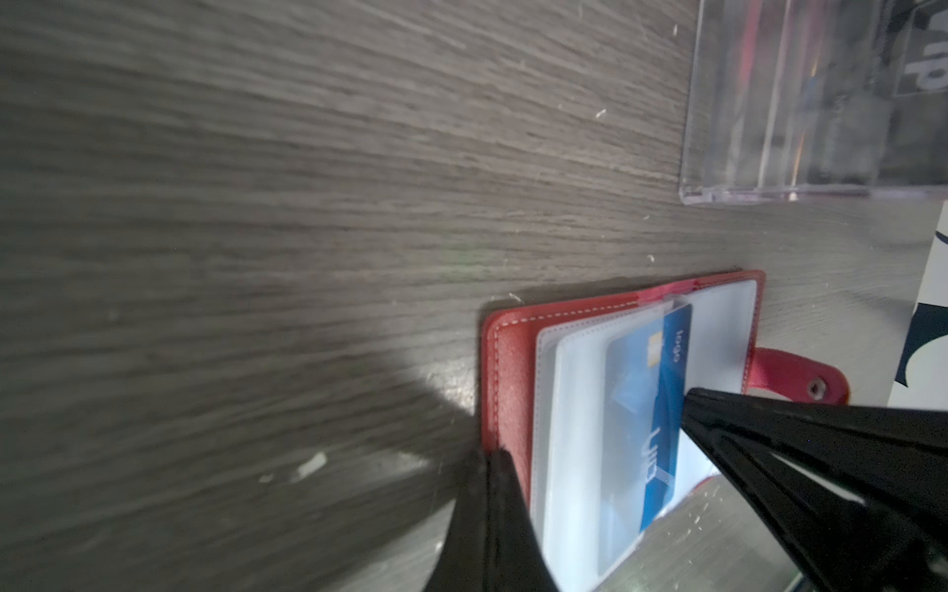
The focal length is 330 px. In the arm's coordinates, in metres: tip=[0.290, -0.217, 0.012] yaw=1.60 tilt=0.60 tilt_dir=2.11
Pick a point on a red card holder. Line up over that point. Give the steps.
Red card holder: pixel (801, 379)
Spot straight below the gripper: (471, 468)
Error right in the picture ≈ 0.154 m
Error up in the picture ≈ 0.001 m
Picture right, in the arm's axes = (cos(yaw), sin(yaw)) = (cos(1.60), sin(1.60)) = (-0.029, 1.000)
Picture up, in the arm's axes = (-sin(yaw), cos(yaw)) = (-1.000, -0.029)
Move = error right * picture right + error up * picture up = 0.154 * (-0.029, 1.000) + 0.001 * (-1.000, -0.029) = (-0.005, 0.154) m
Goal = tip + move = (0.290, -0.217) + (-0.005, 0.154) = (0.285, -0.063) m
Distance to move = sqrt((-0.005)^2 + 0.154^2) = 0.154 m
Lined up already (within 0.02 m)? 0.154 >= 0.02, so no
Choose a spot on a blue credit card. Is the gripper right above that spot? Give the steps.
Blue credit card: pixel (647, 358)
Spot straight below the gripper: (471, 468)
Error right in the picture ≈ 0.069 m
Error up in the picture ≈ 0.020 m
Picture right, in the arm's axes = (cos(yaw), sin(yaw)) = (cos(1.60), sin(1.60)) = (-0.029, 1.000)
Picture up, in the arm's axes = (-sin(yaw), cos(yaw)) = (-1.000, -0.029)
Move = error right * picture right + error up * picture up = 0.069 * (-0.029, 1.000) + 0.020 * (-1.000, -0.029) = (-0.022, 0.068) m
Goal = tip + move = (0.290, -0.217) + (-0.022, 0.068) = (0.268, -0.149) m
Distance to move = sqrt((-0.022)^2 + 0.068^2) = 0.071 m
Lined up (within 0.02 m)? 0.071 >= 0.02, so no
